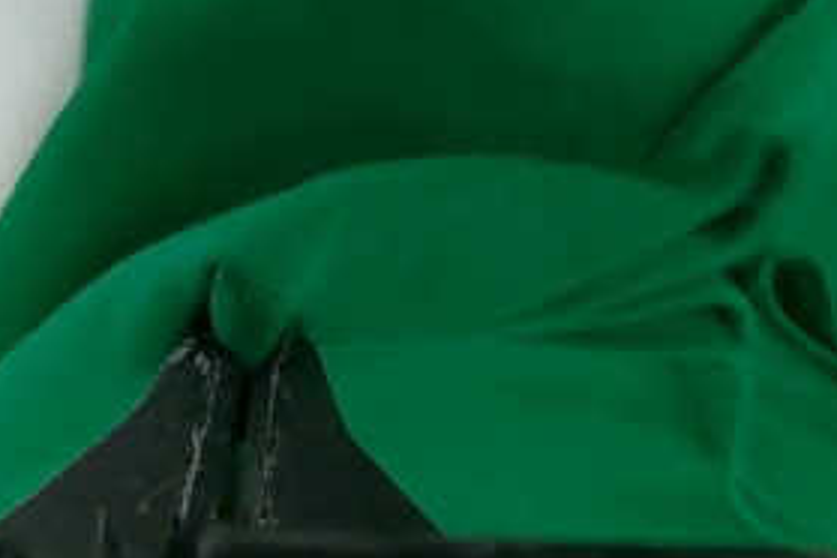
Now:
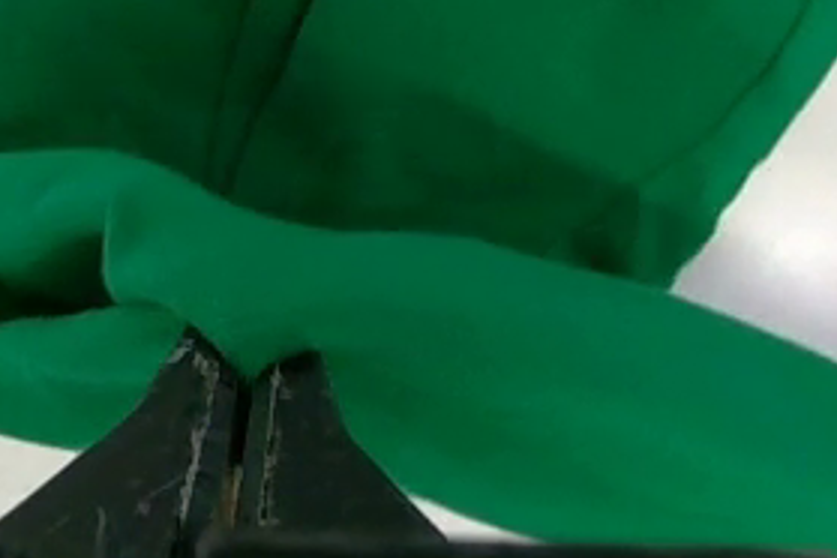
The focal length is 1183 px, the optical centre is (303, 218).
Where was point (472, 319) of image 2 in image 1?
out of view
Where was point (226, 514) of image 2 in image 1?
on the gripper
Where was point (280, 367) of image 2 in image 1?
on the gripper
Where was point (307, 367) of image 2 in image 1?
on the gripper
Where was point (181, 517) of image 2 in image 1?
on the gripper
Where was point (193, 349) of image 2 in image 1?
on the gripper
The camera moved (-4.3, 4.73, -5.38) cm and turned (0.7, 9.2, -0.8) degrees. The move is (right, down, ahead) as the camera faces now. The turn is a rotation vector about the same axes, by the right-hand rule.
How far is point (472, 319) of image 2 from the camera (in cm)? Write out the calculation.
In image 1: out of view, so can't triangulate
Depth ~ 18.3 cm
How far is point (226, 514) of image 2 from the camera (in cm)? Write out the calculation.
In image 1: it moves with the camera, so can't triangulate
Depth ~ 9.0 cm
